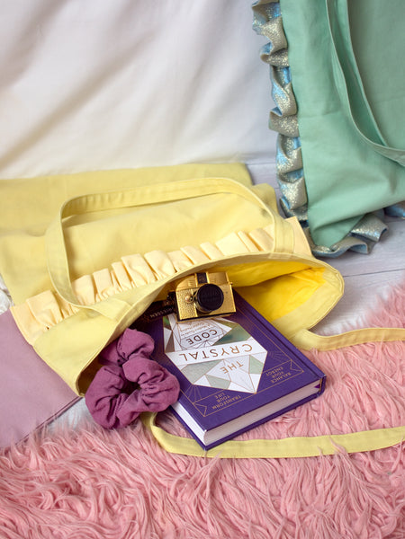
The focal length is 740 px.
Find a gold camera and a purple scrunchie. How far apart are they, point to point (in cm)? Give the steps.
Gold camera: at (203, 296), depth ~ 80.7 cm
Purple scrunchie: at (130, 382), depth ~ 76.5 cm
Offset across the image ~ 11.7 cm
Depth offset = 80.7 - 76.5 = 4.2 cm
Straight-line distance = sqrt(offset across the image**2 + depth offset**2) = sqrt(11.7**2 + 4.2**2) = 12.4 cm
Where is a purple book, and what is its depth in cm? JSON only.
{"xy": [232, 372], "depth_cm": 77.1}
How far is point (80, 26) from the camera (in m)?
0.909
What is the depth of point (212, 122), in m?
1.055
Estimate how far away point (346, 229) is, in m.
0.979
